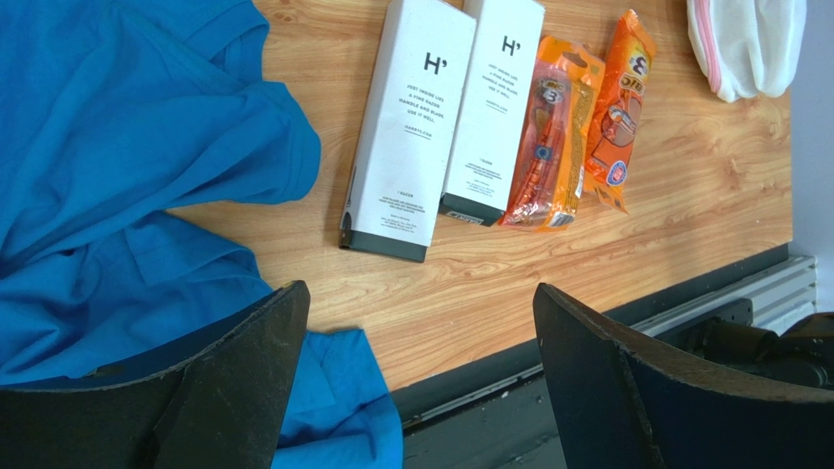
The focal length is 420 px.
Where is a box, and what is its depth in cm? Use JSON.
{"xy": [389, 217], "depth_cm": 27.2}
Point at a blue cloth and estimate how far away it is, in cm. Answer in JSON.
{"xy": [148, 127], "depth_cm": 21.2}
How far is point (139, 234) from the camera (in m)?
0.223
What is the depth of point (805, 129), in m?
0.601
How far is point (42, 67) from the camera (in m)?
0.191
